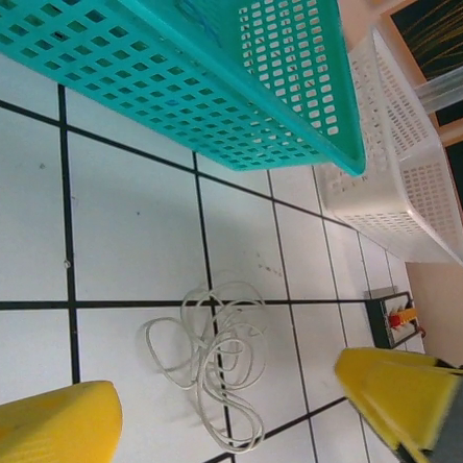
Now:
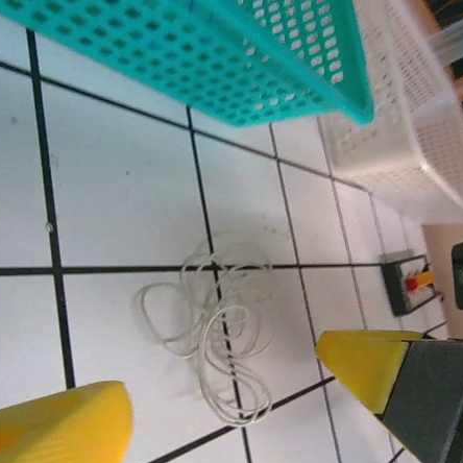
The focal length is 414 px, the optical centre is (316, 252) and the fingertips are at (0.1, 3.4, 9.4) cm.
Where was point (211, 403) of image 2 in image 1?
[207, 432]
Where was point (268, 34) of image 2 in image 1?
[269, 91]
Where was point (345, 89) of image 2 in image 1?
[340, 143]
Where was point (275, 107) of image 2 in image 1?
[275, 156]
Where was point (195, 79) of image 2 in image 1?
[201, 127]
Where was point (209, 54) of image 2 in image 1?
[215, 108]
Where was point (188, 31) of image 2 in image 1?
[193, 85]
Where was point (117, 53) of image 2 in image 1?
[127, 101]
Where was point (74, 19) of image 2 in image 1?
[84, 68]
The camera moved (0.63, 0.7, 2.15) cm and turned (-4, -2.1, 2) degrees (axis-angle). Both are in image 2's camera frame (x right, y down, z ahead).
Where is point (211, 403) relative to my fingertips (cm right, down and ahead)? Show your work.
Same point in image 1: (207, 432)
Lens distortion: small
Without the rotation = (207, 432) rotated by (4, 2.1, -2) degrees = (231, 401)
Parallax in x = 231 - 211 = 20 px
Pixels from centre = 231 - 316 = -85 px
Depth = (focal length · move right - pixels from centre · move ahead) / parallax = (414 · 0.63 - (-85) · 2.15) / 20 = (260.82 - (-182.75)) / 20 = 443.57 / 20 = 22.2 cm
Right of the camera = (x - centre x) · depth / focal length = (211 - 316) · 22.2 / 414 = -5.6 cm
Down from the camera = (y - centre y) · depth / focal length = (403 - 252) · 22.2 / 414 = 8.1 cm
Offset = (right, down, depth) - fingertips = (-5.6, 8.1, 22.2) - (0.1, 3.4, 9.4) = (-5.7, 4.7, 12.8) cm
Is that point where the fingertips would close? no
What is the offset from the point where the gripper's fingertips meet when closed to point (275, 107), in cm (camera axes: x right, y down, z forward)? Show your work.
Same point in image 1: (275, 156)
Lens distortion: small
Without the rotation = (275, 156) rotated by (4, 2.1, -2) degrees = (286, 127)
Parallax in y = 127 - 107 = 20 px
Pixels from centre = 127 - 252 = -125 px
Depth = (focal length · move down - pixels from centre · move ahead) / parallax = (414 · 0.7 - (-125) · 2.15) / 20 = (289.8 - (-268.75)) / 20 = 558.55 / 20 = 27.9 cm
Right of the camera = (x - centre x) · depth / focal length = (275 - 316) · 27.9 / 414 = -2.8 cm
Down from the camera = (y - centre y) · depth / focal length = (107 - 252) · 27.9 / 414 = -9.8 cm
Offset = (right, down, depth) - fingertips = (-2.8, -9.8, 27.9) - (0.1, 3.4, 9.4) = (-2.9, -13.2, 18.5) cm
Is that point where the fingertips would close? no
